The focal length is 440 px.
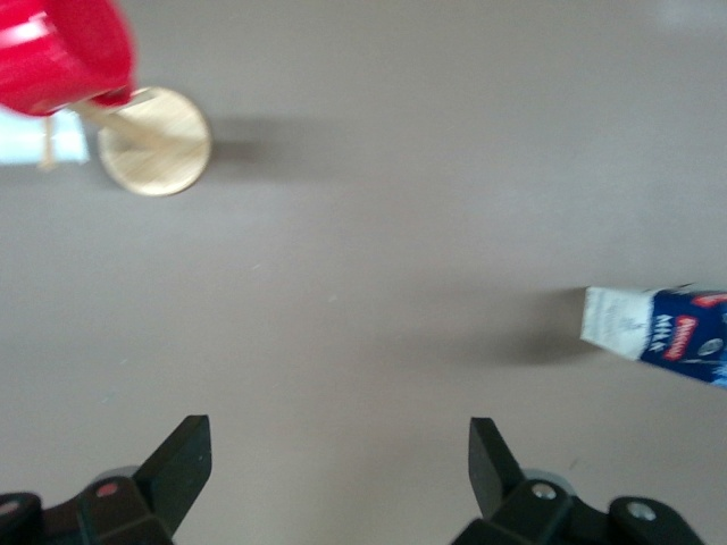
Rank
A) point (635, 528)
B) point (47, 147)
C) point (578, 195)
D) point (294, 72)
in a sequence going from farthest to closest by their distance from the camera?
point (578, 195), point (294, 72), point (47, 147), point (635, 528)

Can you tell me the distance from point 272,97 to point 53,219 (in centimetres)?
30.4

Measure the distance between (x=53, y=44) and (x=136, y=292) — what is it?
0.365 metres

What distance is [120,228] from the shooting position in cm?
53.6

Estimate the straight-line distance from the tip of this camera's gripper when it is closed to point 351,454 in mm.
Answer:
456

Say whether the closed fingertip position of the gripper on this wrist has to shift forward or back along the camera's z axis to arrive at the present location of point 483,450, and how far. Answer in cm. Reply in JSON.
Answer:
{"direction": "back", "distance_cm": 3.3}

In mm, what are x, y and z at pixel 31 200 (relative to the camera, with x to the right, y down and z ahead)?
(-405, -93, 526)

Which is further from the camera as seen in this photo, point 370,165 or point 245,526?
point 245,526

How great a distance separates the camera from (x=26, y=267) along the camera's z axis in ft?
1.751

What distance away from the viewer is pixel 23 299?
53.8cm

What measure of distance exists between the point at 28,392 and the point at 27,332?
7.8 centimetres

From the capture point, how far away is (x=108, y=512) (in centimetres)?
9.6

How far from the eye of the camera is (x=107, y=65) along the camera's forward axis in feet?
0.855

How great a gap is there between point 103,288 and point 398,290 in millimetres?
367

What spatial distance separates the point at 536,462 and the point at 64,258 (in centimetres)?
67.1

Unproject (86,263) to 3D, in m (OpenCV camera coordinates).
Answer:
(-0.345, -0.017, 0.538)

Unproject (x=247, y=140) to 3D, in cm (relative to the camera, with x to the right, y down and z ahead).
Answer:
(-14.6, -16.7, 53.4)

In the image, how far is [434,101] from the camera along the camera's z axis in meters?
0.543

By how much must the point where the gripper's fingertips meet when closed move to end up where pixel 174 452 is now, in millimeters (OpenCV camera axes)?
(-44, -13, -41)

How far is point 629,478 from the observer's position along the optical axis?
2.019 ft

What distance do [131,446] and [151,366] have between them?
0.368ft

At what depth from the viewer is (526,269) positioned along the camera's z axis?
1.882 ft

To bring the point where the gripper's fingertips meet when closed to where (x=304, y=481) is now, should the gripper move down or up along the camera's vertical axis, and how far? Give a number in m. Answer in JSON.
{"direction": "down", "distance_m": 0.212}

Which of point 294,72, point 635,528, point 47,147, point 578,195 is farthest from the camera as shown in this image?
point 578,195

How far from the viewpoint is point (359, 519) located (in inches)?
23.52

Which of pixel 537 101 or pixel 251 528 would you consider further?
pixel 251 528
